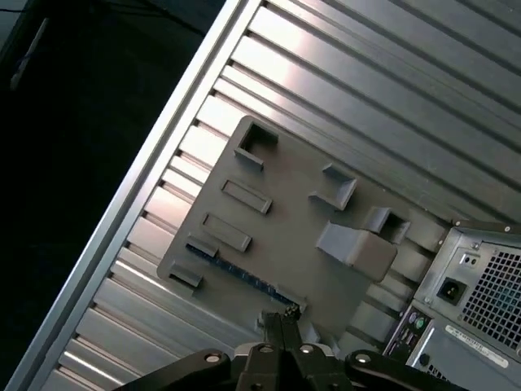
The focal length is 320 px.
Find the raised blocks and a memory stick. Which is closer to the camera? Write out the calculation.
Raised blocks: pixel (356, 245), depth: about 22.5 cm
Memory stick: pixel (237, 270), depth: about 34.9 cm
Compare the depths: 22.5 < 34.9
Closer to the camera: raised blocks
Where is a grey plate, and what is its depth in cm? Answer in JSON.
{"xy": [285, 229], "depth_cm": 36.0}
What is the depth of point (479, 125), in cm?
37.1
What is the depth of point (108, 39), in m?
1.18
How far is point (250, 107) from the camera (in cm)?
36.8
